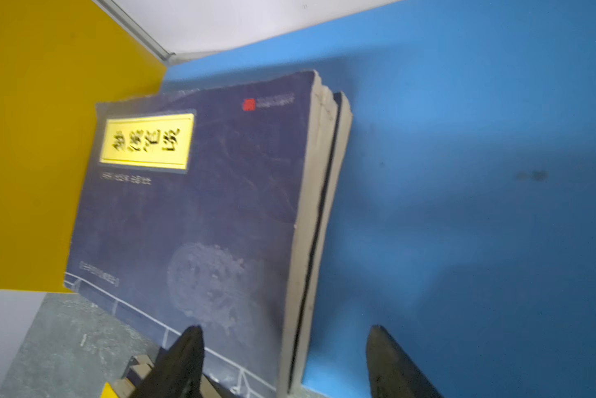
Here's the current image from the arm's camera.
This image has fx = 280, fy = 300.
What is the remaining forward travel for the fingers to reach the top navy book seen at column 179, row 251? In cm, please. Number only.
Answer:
5.1
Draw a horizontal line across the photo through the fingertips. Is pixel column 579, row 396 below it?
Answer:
yes
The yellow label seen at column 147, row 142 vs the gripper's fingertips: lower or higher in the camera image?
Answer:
higher
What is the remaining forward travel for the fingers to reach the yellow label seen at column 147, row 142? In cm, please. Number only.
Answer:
10.6
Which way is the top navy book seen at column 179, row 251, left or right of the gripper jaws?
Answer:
left
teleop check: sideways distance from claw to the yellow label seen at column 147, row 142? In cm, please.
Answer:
left: 8.3
